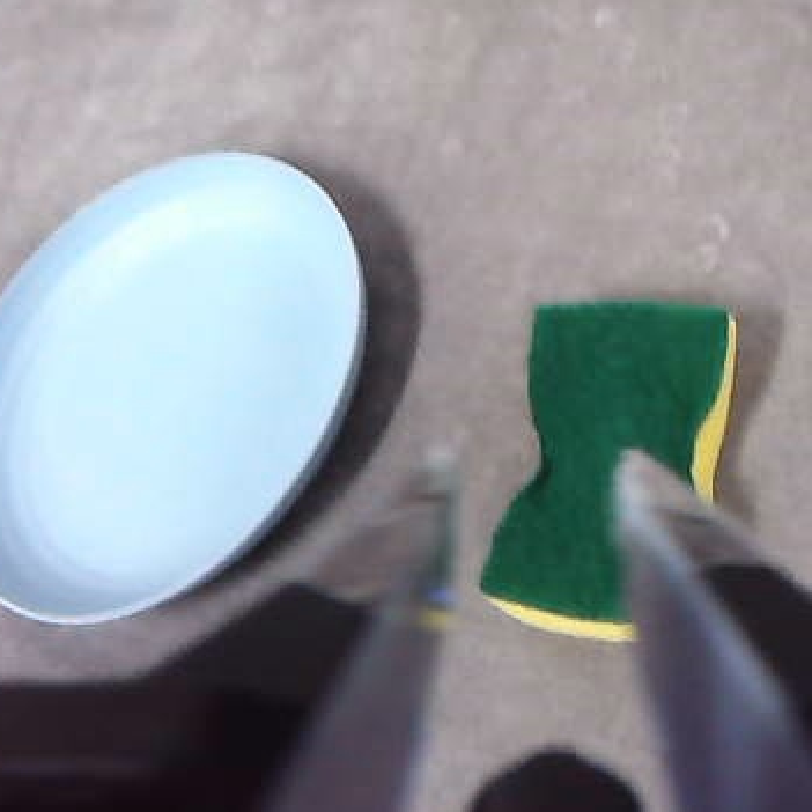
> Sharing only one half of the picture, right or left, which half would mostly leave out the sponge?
left
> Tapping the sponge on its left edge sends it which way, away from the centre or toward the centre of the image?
away from the centre
